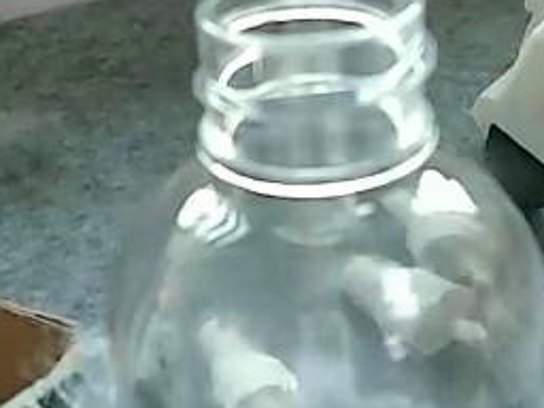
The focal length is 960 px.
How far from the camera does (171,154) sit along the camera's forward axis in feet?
1.145

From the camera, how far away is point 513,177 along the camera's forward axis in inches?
9.84

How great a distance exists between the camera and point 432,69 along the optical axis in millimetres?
367

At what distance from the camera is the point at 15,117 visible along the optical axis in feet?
1.244

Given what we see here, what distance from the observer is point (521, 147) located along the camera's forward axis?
24.2 centimetres

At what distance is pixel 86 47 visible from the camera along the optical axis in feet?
1.363

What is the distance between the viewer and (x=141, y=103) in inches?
14.86

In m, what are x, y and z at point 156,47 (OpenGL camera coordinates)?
(-0.050, 0.067, -0.408)

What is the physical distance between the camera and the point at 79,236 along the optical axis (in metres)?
0.318

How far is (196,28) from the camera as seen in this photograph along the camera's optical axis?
41.6cm
